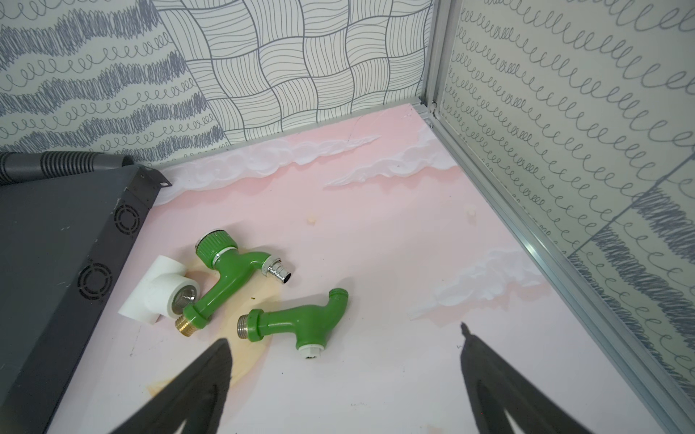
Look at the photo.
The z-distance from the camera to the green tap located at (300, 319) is 0.228 m.
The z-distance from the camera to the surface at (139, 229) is 0.338 m.
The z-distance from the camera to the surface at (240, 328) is 0.228 m.
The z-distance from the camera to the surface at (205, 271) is 0.291 m.
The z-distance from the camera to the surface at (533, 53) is 0.281 m.
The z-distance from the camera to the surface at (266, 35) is 0.352 m.
